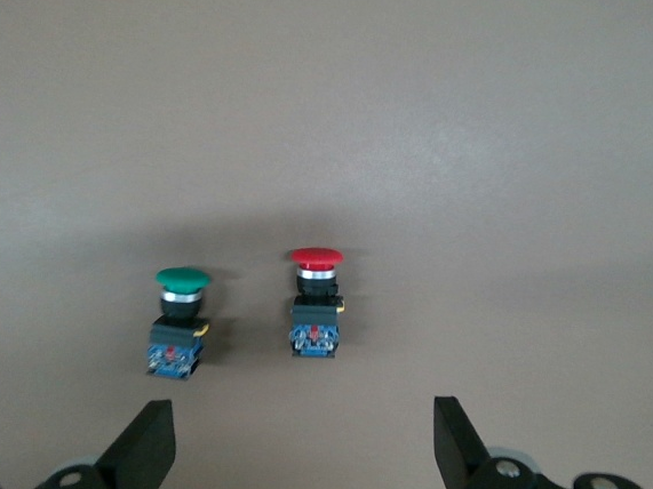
[INFO] camera-to-spot at pixel [385, 349] distance: 0.356 metres
[INFO] the spot at pixel [117, 370] observed depth: 0.362 metres
[INFO] viewer distance to the spot at pixel [342, 112]: 0.336 metres
[INFO] camera depth of the spot at pixel [565, 45]: 0.327 metres
[INFO] the spot at pixel [145, 62] depth (from camera): 0.334 metres
[INFO] depth reading for the spot at pixel [550, 66]: 0.329 metres
[INFO] measured distance the spot at pixel [145, 62] to the spot at pixel [117, 370]: 0.245 metres
